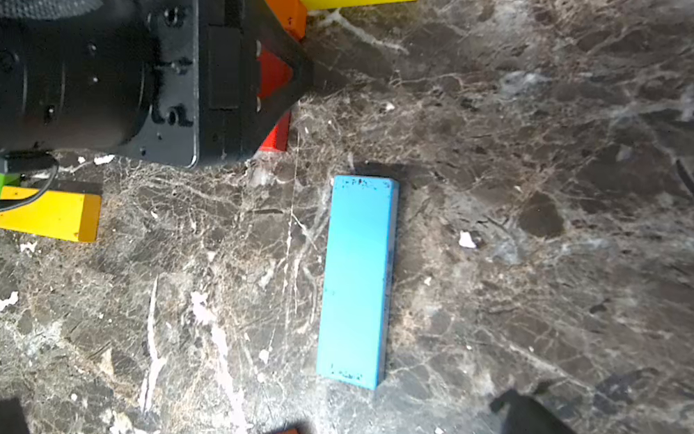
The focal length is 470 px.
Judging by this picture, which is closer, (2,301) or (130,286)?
(130,286)

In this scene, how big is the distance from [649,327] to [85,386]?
0.298 metres

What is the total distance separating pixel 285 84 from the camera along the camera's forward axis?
0.218 metres

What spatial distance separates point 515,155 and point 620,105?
0.135 feet

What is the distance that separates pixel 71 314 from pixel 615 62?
0.329 metres

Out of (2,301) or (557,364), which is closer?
(557,364)

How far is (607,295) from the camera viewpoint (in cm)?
20.8

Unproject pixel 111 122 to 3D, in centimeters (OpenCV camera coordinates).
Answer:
(-8.3, -3.0, 15.0)

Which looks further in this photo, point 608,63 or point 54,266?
point 54,266

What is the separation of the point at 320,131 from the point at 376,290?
8.1 centimetres

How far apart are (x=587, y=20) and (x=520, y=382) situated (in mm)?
142

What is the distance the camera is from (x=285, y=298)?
24.9 centimetres

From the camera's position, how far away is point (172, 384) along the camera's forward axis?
26.8 centimetres

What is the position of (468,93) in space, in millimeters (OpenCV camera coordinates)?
(53, -54, 226)

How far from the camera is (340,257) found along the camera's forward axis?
0.741ft

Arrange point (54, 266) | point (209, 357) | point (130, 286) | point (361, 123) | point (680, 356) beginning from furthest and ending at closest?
point (54, 266) > point (130, 286) > point (209, 357) > point (361, 123) > point (680, 356)

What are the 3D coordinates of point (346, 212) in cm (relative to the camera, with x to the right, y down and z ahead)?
(-0.2, -0.2, 22.6)

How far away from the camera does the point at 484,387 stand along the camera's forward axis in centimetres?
22.0

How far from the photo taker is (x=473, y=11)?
22.6 centimetres

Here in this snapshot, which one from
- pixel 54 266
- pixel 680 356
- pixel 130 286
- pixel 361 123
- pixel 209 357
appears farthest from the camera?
pixel 54 266

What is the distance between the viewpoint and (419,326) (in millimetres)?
228

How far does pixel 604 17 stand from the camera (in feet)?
0.690

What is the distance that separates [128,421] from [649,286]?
0.268 meters
